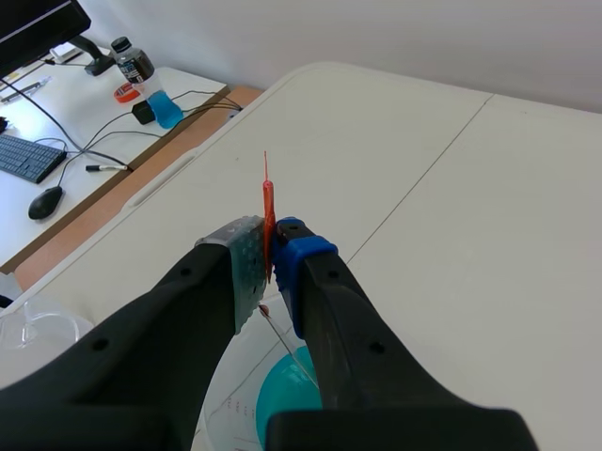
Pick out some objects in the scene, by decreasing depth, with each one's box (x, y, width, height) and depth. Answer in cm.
black keyboard: [0, 134, 67, 49]; 102.9 cm
black computer mouse: [28, 186, 36, 34]; 85.7 cm
plastic bottle: [111, 37, 72, 92]; 81.9 cm
clear plastic cup: [192, 295, 113, 156]; 25.2 cm
clear plastic cup: [0, 296, 93, 92]; 24.8 cm

